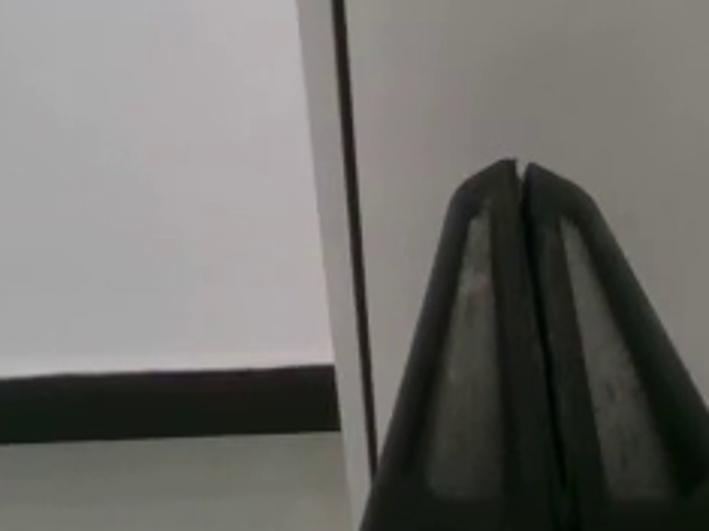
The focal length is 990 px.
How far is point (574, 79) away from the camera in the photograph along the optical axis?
248 mm

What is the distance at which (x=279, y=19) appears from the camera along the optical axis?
509 mm

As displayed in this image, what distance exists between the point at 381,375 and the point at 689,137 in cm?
11.9

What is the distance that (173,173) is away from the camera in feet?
1.88

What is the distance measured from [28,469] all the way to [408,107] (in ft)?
1.76

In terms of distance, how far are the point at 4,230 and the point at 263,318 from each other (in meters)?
0.16

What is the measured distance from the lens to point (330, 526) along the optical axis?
2.124 ft

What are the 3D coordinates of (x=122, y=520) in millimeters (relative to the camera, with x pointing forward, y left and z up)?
(665, 149, -166)

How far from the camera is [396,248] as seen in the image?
11.08 inches

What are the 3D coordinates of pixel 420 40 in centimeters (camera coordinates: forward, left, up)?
(23.9, -1.6, 5.4)

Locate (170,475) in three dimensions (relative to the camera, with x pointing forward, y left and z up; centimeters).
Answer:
(68.5, 12.2, -14.1)

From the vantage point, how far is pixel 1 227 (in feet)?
1.99

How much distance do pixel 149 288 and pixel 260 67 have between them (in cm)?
17.4

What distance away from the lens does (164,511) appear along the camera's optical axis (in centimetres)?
66.8

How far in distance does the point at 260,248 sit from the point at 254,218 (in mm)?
23

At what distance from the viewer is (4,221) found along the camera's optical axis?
602 millimetres

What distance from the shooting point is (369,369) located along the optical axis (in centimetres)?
31.4

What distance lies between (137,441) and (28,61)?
0.940 ft
